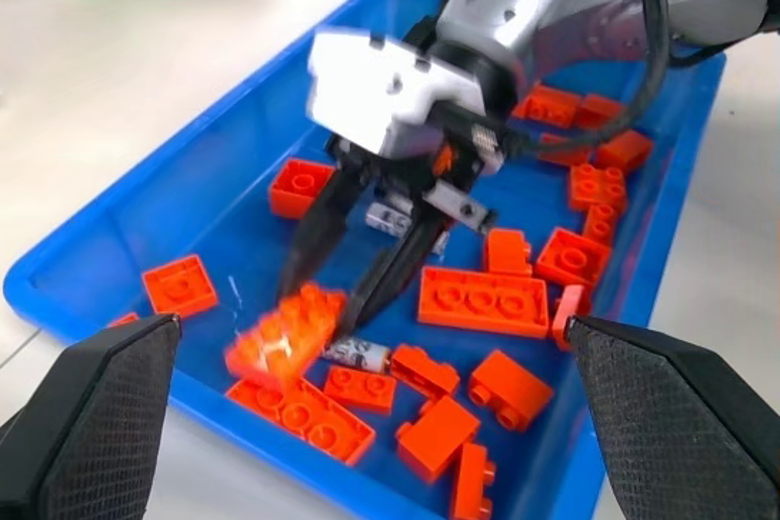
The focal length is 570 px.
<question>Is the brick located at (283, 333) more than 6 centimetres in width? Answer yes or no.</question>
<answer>No.</answer>
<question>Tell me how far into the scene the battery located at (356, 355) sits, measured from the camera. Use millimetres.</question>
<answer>250 millimetres.</answer>
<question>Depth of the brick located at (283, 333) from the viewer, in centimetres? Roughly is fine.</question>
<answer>24 centimetres.</answer>
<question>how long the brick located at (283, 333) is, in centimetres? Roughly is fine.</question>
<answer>5 centimetres.</answer>
